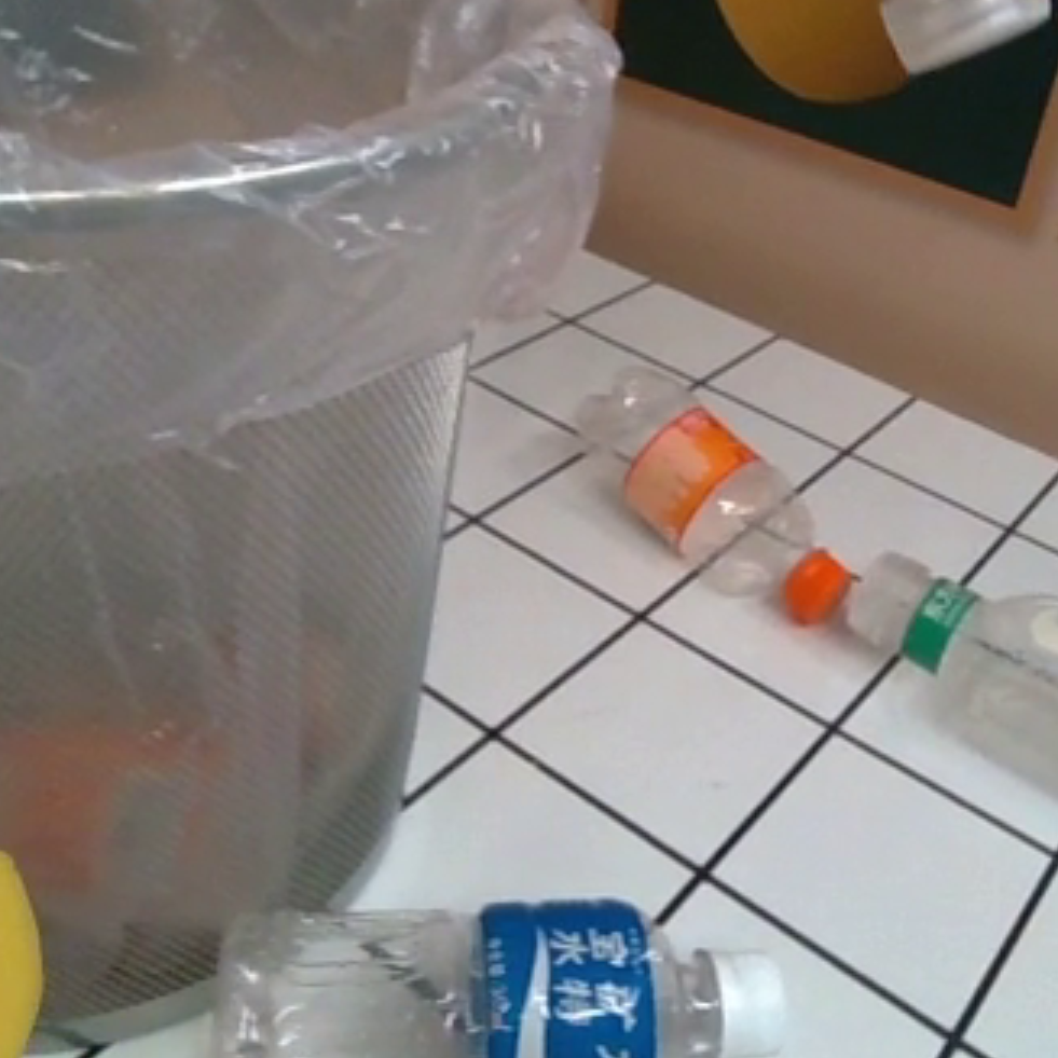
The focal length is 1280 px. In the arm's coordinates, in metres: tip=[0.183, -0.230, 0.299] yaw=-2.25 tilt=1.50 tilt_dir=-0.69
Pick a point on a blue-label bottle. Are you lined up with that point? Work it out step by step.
Blue-label bottle: at (506, 1007)
Where the gripper would land if lowered straight down: below the image
Gap right in the image ≈ -0.008 m
Gap up in the image ≈ 0.153 m
Image right, in the arm's axes = (cos(yaw), sin(yaw)) = (cos(-2.25), sin(-2.25)) = (-0.628, -0.778)
Image up, in the arm's axes = (-sin(yaw), cos(yaw)) = (0.778, -0.628)
Move = gap right × image right + gap up × image up = -0.008 × (-0.628, -0.778) + 0.153 × (0.778, -0.628) = (0.124, -0.090) m
New position = tip + move = (0.183, -0.230) + (0.124, -0.090) = (0.307, -0.320) m
Distance to move = √(0.124² + (-0.090)²) = 0.153 m
Lined up (within 0.02 m)? 0.153 ≥ 0.02, so no
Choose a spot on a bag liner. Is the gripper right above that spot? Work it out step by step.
Bag liner: at (202, 121)
Where the gripper would land if lowered straight down: below the image
Gap right in the image ≈ -0.147 m
Gap up in the image ≈ 0.368 m
Image right, in the arm's axes = (cos(yaw), sin(yaw)) = (cos(-2.25), sin(-2.25)) = (-0.628, -0.778)
Image up, in the arm's axes = (-sin(yaw), cos(yaw)) = (0.778, -0.628)
Move = gap right × image right + gap up × image up = -0.147 × (-0.628, -0.778) + 0.368 × (0.778, -0.628) = (0.379, -0.117) m
New position = tip + move = (0.183, -0.230) + (0.379, -0.117) = (0.562, -0.347) m
Distance to move = √(0.379² + (-0.117)²) = 0.397 m
Lined up (within 0.02 m)? 0.397 ≥ 0.02, so no
